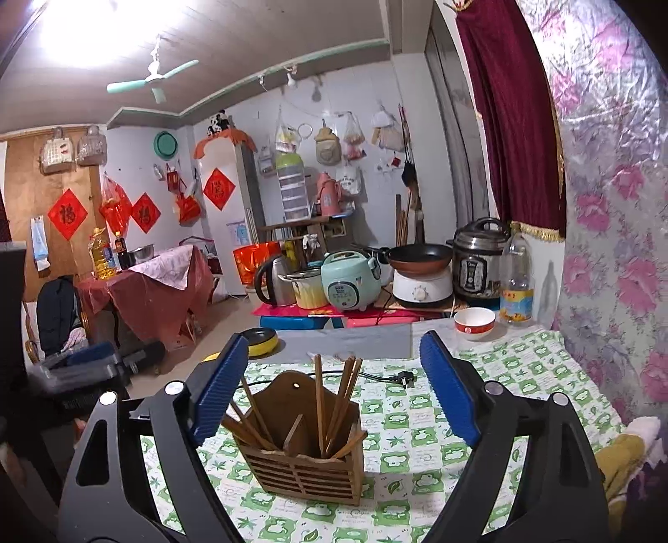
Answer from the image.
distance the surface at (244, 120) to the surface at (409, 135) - 5.8 feet
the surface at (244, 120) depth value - 7.8 feet
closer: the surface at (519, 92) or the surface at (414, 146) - the surface at (519, 92)
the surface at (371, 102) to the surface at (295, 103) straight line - 2.5 feet
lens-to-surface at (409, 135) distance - 6.3 feet
